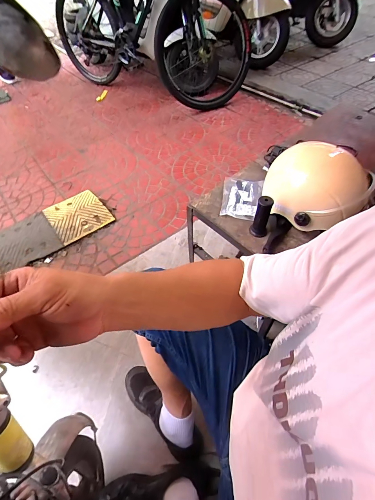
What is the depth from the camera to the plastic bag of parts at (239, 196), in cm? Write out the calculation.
Edges: (244, 180), (239, 219)
Physical span across the line of sight ≈ 11.5 cm
Span in the image = √((244 - 239)² + (219 - 180)²) = 39 px
Focal length ≈ 280 px
Depth = focal length · physical span / span in the image = 280 · 11.5 / 39 = 82.6 cm
